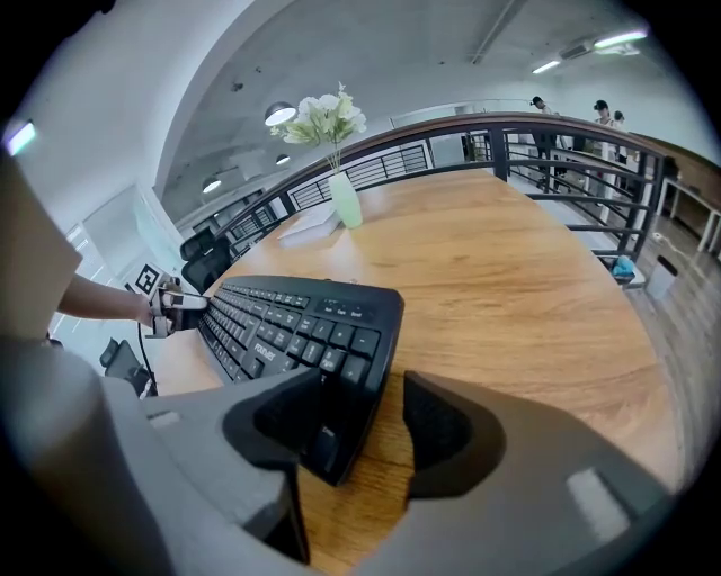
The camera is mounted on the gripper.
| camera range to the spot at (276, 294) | 14.9 centimeters |
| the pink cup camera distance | Not in view |
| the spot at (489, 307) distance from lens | 13.7 centimeters |
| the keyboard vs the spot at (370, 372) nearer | The spot at (370, 372) |
